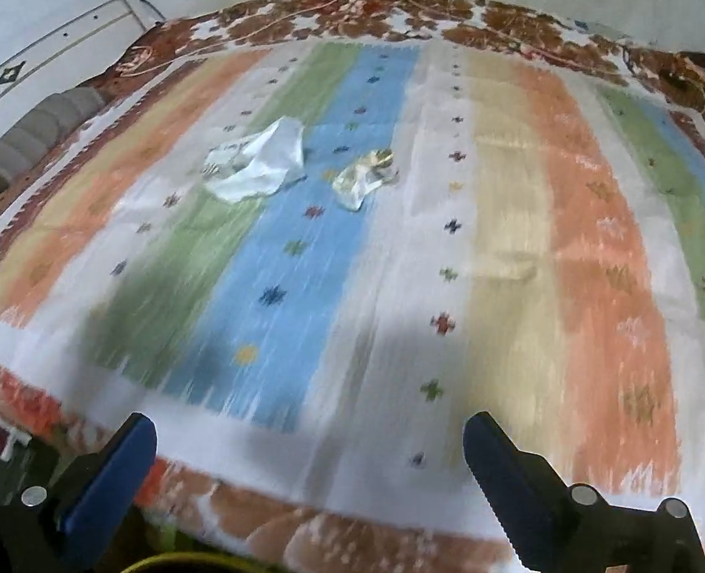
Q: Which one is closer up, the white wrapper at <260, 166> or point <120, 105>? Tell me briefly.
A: The white wrapper at <260, 166>, by the look of it.
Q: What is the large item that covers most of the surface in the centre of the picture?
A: A striped cloth
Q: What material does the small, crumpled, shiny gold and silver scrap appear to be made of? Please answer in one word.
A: Foil
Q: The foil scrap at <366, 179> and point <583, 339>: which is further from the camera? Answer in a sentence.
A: The foil scrap at <366, 179> is more distant.
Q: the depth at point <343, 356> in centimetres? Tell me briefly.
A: About 28cm.
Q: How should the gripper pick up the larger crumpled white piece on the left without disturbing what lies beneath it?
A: Pinch a raised fold gently and lift straight up
